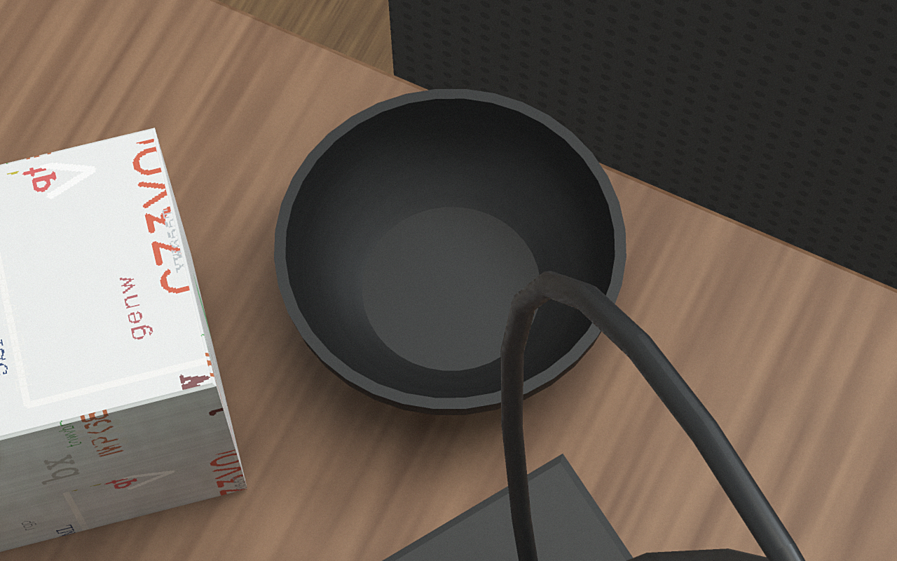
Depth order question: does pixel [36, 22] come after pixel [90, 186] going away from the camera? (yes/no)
Yes.
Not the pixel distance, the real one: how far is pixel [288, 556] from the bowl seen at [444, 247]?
0.096 metres.
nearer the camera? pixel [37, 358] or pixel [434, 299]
Pixel [37, 358].
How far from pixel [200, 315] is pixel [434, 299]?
0.091 metres.
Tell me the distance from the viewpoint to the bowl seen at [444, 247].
0.615 metres.
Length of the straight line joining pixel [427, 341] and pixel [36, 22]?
0.154 metres.
